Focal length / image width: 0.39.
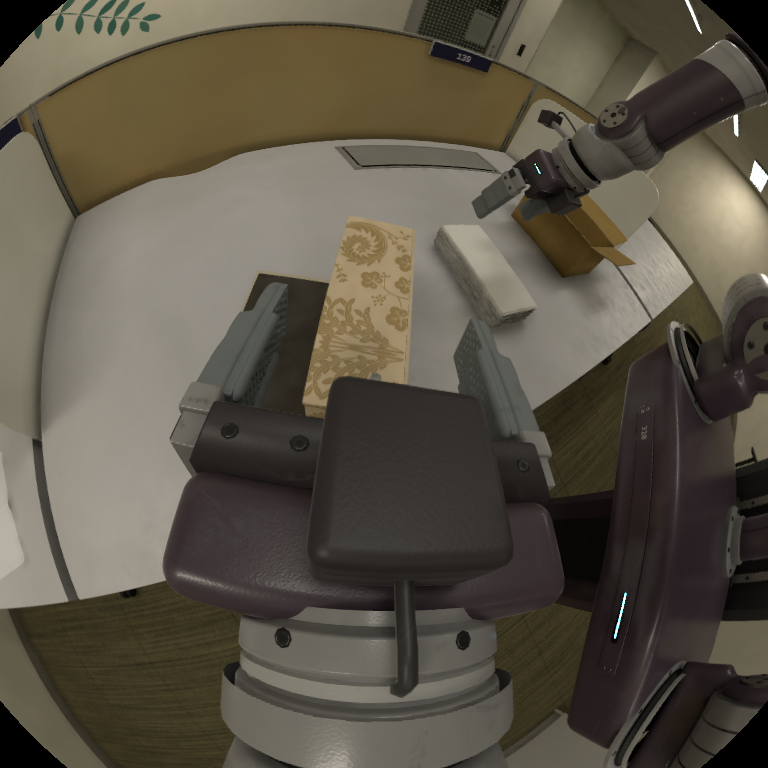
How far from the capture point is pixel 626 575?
5.99 inches

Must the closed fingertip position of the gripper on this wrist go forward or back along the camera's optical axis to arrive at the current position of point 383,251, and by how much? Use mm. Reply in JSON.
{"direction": "forward", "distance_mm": 141}

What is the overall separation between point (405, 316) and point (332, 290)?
0.071m

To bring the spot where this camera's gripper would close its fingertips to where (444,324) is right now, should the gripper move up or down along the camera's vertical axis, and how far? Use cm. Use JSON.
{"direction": "up", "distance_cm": 5.6}

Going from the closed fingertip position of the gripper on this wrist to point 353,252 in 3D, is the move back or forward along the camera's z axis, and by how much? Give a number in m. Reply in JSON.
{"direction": "forward", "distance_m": 0.132}

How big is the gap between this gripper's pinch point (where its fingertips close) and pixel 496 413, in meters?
0.079

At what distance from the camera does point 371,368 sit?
24.2 cm

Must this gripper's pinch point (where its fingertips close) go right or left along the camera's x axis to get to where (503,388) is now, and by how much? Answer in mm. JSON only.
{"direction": "right", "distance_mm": 52}

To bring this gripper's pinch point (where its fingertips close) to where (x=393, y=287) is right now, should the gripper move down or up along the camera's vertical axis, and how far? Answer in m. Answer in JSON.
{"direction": "up", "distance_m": 0.060}

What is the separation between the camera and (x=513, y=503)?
70 mm

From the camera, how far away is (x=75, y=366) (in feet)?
0.921

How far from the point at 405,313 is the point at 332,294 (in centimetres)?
6.9

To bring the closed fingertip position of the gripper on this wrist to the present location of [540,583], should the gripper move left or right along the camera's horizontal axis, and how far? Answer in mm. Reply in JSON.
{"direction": "right", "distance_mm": 40}

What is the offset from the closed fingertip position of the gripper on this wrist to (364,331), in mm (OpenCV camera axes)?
(-13, -12, 99)

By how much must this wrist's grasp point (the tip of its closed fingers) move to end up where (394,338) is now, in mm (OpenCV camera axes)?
(13, -6, 102)

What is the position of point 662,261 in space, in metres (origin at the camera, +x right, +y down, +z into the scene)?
(1.409, -0.620, 0.958)

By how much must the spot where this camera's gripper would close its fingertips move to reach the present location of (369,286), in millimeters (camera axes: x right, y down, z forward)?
(-10, -59, 119)

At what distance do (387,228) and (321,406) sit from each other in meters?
0.221

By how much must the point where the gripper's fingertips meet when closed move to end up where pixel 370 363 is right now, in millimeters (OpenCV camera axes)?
(-7, 16, 88)

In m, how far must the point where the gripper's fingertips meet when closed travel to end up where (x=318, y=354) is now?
0.096
